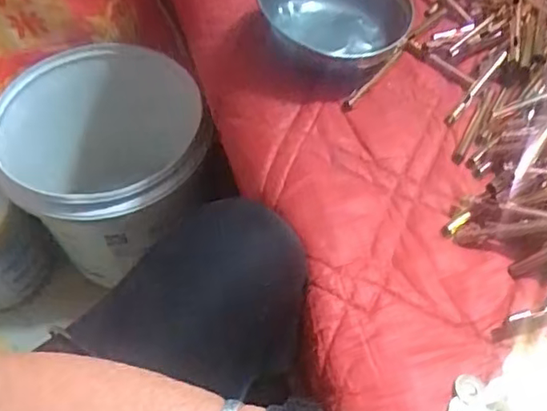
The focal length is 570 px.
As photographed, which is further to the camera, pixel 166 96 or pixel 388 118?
pixel 166 96

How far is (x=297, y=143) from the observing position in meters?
0.48

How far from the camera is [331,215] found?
17.18 inches

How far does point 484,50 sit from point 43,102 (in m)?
0.57

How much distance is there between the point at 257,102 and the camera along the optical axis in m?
0.52

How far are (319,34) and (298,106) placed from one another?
0.10 meters

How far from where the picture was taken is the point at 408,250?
42.6 cm

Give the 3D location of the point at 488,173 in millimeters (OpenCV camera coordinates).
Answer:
(176, -26, 455)

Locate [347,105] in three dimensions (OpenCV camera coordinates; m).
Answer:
(0.066, -0.088, 0.499)

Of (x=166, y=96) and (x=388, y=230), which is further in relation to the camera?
(x=166, y=96)

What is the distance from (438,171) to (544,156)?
0.08 meters

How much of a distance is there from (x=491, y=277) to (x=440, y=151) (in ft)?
0.39

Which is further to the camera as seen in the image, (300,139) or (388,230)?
(300,139)

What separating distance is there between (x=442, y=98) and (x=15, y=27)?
0.62 meters

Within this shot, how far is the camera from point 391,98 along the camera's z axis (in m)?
0.51

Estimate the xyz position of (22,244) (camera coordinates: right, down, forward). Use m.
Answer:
(-0.349, 0.055, 0.830)

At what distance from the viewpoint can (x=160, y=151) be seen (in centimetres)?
86.6

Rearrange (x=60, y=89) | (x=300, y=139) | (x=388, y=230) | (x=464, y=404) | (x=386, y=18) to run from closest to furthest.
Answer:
(x=464, y=404)
(x=388, y=230)
(x=300, y=139)
(x=386, y=18)
(x=60, y=89)

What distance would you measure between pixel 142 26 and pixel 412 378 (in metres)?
0.69

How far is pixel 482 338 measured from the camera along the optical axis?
15.17 inches

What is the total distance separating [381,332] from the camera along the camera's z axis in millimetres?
383

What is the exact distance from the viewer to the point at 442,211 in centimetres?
44.5

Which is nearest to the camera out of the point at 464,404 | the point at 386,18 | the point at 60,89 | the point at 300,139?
the point at 464,404
